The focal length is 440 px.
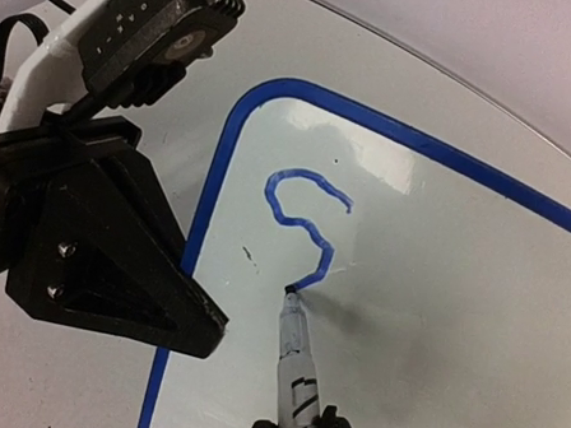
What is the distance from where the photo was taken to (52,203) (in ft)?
0.429

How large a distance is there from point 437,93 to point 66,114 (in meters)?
0.419

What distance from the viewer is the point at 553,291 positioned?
0.359ft

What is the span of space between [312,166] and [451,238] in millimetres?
44

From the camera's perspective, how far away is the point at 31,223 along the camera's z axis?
0.437 feet

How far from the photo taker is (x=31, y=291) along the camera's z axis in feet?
0.474

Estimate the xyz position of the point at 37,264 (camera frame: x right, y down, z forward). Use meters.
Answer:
(-0.089, 0.018, 0.140)

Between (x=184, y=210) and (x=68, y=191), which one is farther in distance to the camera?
(x=184, y=210)

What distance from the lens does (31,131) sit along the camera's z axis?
0.138 metres

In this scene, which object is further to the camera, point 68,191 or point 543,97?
point 543,97

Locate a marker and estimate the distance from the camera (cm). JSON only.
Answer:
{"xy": [296, 357], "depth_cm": 10.8}

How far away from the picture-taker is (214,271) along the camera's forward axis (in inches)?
5.69

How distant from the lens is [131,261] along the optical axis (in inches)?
5.45

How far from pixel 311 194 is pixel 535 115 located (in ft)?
1.594

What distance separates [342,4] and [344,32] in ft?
0.346

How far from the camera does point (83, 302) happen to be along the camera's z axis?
0.149 metres

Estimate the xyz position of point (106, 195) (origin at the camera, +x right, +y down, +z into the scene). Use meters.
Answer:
(-0.059, -0.006, 0.138)

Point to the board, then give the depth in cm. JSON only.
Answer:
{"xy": [473, 294], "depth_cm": 11.8}

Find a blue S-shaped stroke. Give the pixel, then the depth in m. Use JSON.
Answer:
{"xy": [301, 222], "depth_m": 0.129}
